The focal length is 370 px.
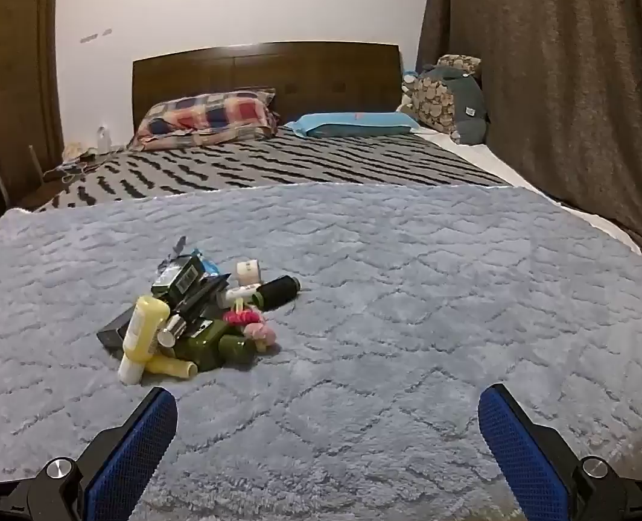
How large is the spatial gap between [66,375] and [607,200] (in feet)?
3.84

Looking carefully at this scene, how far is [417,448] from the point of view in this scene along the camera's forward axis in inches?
9.63

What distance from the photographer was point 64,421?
0.25 m

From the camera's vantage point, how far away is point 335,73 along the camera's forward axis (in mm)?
1846

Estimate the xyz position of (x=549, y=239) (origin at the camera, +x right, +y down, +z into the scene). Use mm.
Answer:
(415, -45, 584)

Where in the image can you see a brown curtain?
(628, 73)

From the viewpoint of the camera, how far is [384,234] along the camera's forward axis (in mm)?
593

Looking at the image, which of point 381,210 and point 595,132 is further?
point 595,132

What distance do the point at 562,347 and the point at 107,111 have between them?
2315 millimetres

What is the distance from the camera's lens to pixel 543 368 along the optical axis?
30.5cm

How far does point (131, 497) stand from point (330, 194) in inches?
28.88

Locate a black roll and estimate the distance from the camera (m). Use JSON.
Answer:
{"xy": [279, 291], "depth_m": 0.408}

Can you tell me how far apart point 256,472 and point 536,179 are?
1.16 meters

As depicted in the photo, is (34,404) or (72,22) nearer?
(34,404)

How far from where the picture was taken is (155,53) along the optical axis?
170.0 centimetres

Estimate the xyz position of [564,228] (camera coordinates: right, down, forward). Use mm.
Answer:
(493, -75, 638)

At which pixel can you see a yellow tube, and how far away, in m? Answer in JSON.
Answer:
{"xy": [140, 335], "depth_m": 0.287}

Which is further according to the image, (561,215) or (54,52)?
(54,52)

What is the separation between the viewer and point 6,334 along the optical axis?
0.34 metres

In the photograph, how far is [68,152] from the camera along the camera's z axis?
70.95 inches
